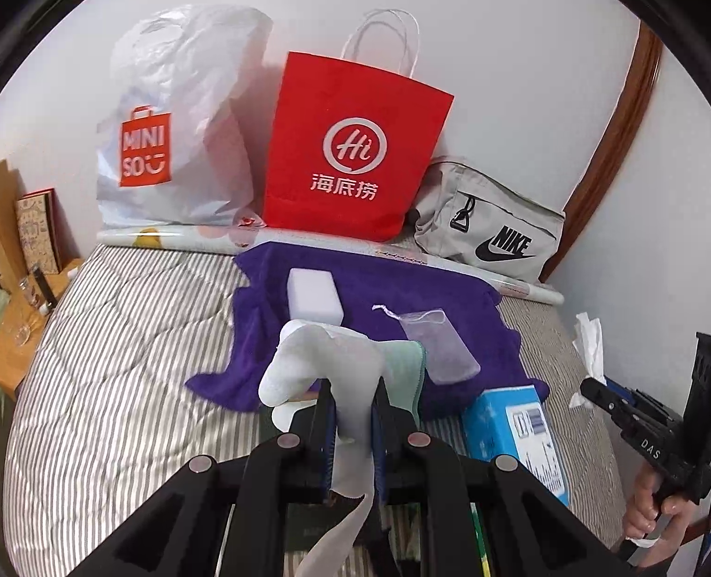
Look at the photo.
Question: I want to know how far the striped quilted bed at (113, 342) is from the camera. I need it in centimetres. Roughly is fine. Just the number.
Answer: 23

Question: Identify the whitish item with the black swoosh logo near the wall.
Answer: It is a Nike bag with a zipped pocket.

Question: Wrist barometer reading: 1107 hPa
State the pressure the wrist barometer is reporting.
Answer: 1107 hPa

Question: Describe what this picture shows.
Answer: A black gripper holds a white cloth over a striped bed with a purple cloth, a white block and a mesh pouch on it, while shopping bags and a Nike bag sit by the wall and a hand holds another gripper at the right.

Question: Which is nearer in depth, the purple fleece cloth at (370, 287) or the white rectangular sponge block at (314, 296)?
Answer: white rectangular sponge block

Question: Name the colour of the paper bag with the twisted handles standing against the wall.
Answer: Bright red

